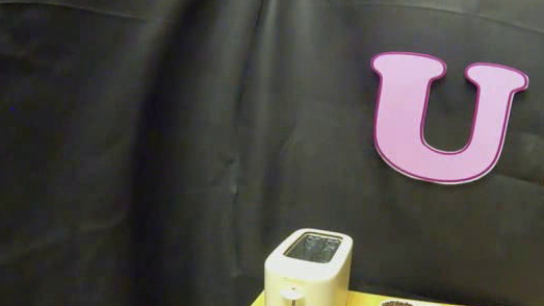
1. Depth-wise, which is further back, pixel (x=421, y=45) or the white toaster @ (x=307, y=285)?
pixel (x=421, y=45)
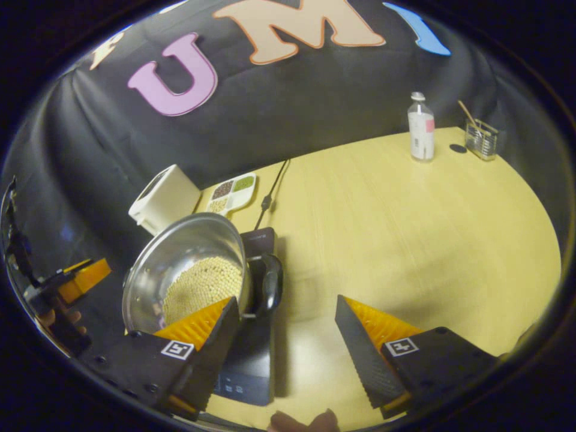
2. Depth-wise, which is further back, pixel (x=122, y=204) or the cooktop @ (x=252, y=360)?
pixel (x=122, y=204)
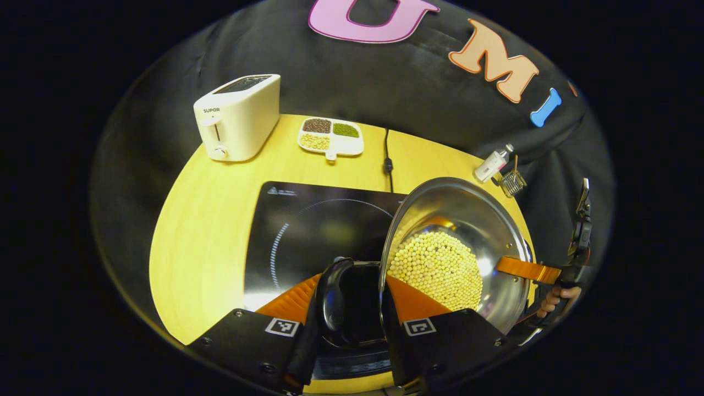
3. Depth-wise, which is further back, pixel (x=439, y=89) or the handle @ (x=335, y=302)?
pixel (x=439, y=89)
